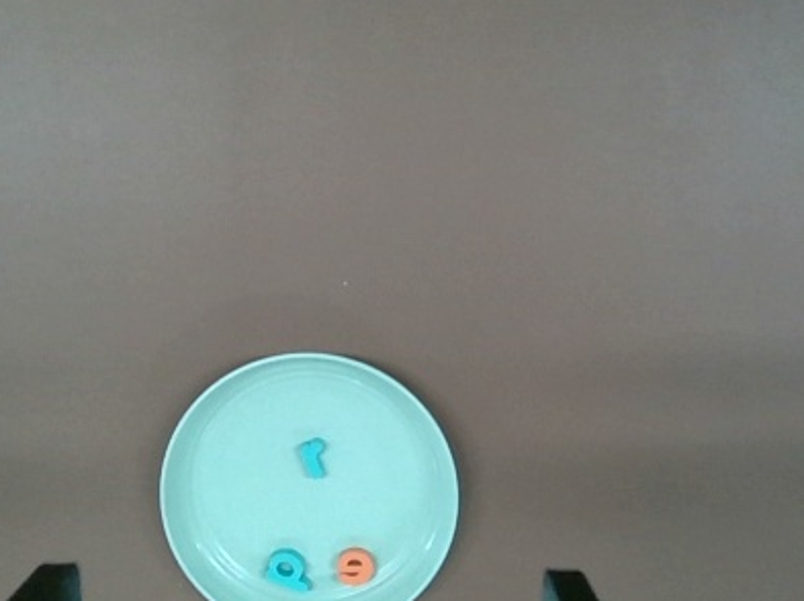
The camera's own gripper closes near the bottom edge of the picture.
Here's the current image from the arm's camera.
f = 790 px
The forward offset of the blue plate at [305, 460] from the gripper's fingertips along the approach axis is 367 millimetres.
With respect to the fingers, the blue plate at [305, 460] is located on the left.
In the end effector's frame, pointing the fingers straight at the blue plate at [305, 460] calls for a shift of 30 millimetres to the left and 93 millimetres down.
